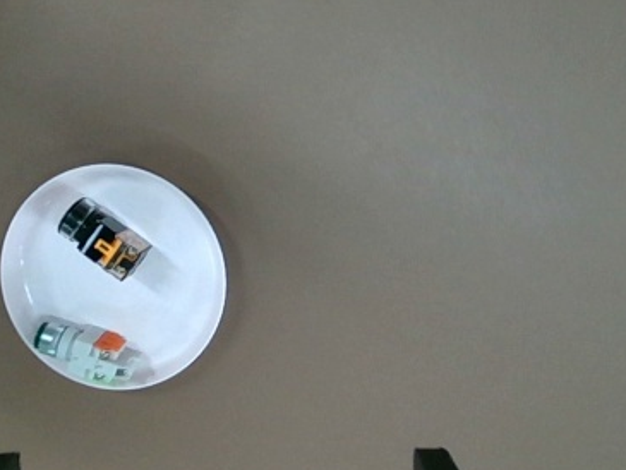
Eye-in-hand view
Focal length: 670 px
Seen from the camera, the point at (421, 146) lies at a depth of 51.5 centimeters.
Seen from the camera, the point at (91, 168) lies at a depth of 50.5 centimeters.
Seen from the camera, the point at (186, 117) lies at a depth of 51.5 centimeters.
Seen from the camera, the point at (304, 407) lies at a depth of 55.1 centimeters.
Seen from the camera, the point at (553, 388) lies at a depth of 54.5 centimeters.
